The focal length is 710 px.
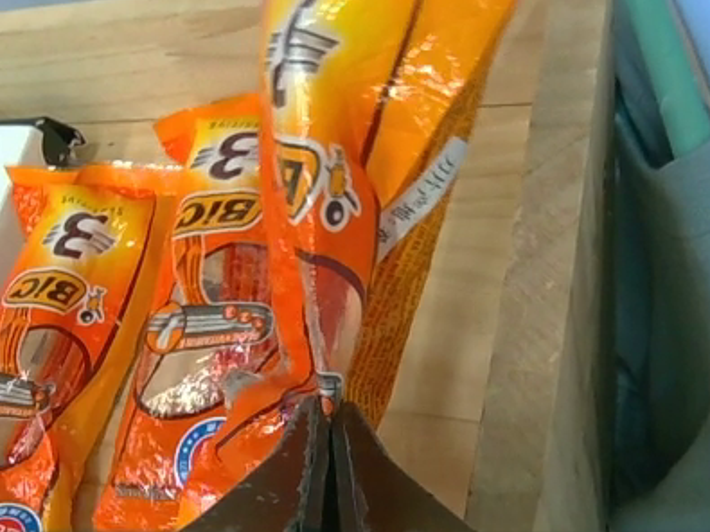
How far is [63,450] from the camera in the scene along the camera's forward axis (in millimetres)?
222

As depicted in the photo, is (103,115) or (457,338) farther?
(103,115)

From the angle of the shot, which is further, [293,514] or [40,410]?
[40,410]

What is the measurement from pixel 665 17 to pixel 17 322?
21.8 cm

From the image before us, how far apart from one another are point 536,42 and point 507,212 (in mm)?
53

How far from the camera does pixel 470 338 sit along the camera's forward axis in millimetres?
215

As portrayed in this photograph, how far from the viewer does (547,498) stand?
146mm

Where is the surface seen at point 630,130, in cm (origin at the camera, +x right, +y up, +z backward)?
(9.0, 4.4, -23.5)

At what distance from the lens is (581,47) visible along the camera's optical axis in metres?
0.189

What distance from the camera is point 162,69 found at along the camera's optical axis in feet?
0.894

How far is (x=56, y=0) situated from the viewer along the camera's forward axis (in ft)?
2.037

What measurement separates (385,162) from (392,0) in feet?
0.092

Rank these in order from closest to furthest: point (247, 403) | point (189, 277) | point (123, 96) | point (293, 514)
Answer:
point (293, 514), point (247, 403), point (189, 277), point (123, 96)

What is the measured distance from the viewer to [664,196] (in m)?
0.207

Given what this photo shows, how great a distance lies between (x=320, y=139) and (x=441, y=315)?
0.112 m

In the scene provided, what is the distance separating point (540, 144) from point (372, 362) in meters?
0.077

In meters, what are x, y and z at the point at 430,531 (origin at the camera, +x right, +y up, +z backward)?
(0.008, -0.029, -0.075)

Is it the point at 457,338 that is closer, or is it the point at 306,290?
the point at 306,290

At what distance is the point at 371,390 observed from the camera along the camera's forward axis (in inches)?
5.52

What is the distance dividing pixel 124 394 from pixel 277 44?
5.97 inches

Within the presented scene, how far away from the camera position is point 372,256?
0.422 feet

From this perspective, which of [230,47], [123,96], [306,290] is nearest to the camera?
[306,290]

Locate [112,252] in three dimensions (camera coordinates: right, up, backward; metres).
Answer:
(-0.085, 0.005, -0.245)
